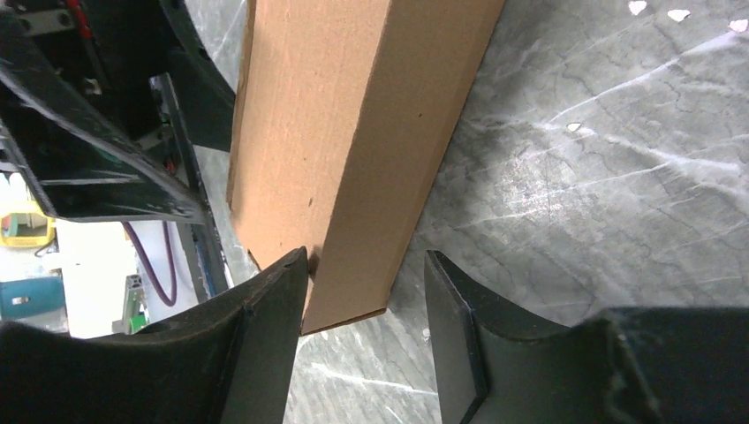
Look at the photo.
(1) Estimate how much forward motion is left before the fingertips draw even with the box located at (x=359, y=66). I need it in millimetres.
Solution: 31
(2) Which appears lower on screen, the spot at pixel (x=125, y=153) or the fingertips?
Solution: the fingertips
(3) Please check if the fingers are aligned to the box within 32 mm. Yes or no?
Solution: no
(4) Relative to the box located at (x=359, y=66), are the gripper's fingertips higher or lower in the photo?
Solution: lower
